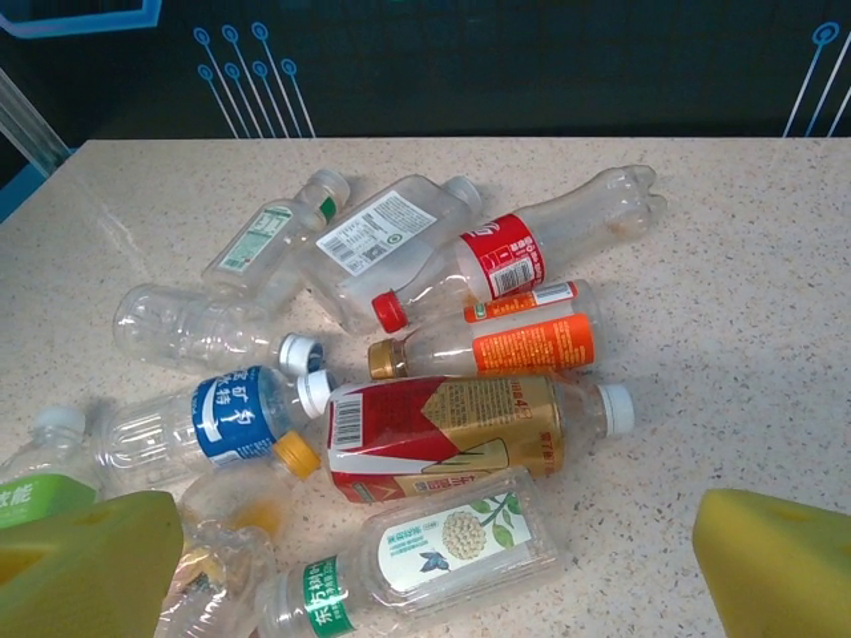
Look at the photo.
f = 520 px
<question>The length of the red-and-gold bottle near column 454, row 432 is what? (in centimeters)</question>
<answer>17.9 cm</answer>
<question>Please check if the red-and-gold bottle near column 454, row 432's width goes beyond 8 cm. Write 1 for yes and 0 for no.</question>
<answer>0</answer>
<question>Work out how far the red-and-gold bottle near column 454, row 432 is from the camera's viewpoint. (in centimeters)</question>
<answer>29.3 cm</answer>
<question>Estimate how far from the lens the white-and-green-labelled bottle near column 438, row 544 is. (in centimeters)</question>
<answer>26.2 cm</answer>
